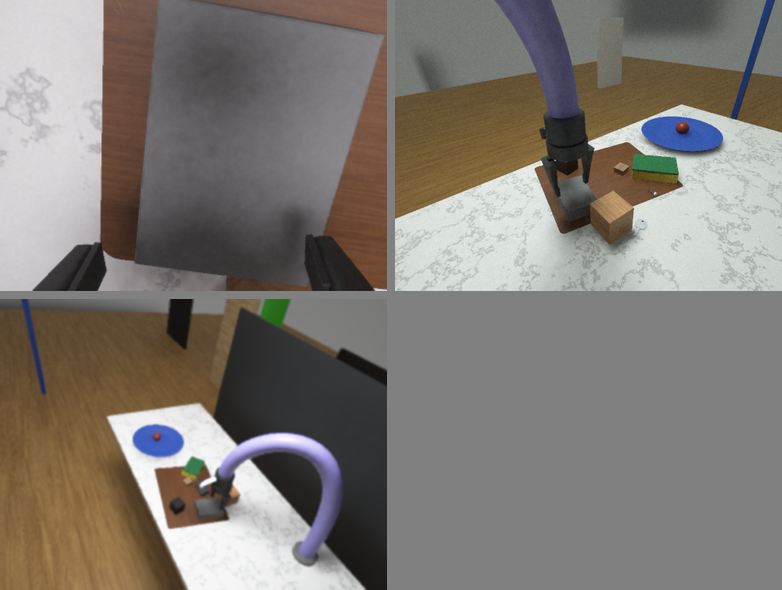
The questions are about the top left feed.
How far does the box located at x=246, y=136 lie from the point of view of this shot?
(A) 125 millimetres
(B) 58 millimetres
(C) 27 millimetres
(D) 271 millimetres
(A)
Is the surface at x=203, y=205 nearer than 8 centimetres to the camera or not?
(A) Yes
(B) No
(B)
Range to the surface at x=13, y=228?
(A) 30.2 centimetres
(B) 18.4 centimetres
(B)
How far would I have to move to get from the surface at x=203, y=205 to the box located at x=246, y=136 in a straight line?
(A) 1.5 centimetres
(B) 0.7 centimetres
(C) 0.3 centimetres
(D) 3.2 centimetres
(D)
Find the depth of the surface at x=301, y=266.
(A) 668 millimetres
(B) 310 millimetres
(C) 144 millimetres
(C)
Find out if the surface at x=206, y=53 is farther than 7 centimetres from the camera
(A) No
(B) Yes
(B)
